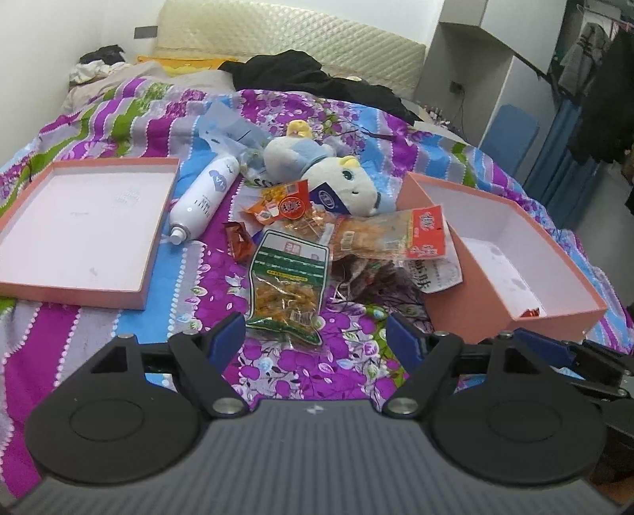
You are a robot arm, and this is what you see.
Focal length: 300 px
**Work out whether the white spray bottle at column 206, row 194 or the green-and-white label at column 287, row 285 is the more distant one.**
The white spray bottle.

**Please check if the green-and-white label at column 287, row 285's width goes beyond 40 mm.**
Yes.

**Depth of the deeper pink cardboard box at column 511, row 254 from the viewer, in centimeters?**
Its depth is about 56.5 cm.

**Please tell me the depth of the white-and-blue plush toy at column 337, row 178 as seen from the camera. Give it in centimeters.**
About 46.0 cm.

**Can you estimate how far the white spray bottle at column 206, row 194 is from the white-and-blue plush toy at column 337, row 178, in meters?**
Close to 0.204 m.

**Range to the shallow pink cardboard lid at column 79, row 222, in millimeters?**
Estimated at 357 mm.

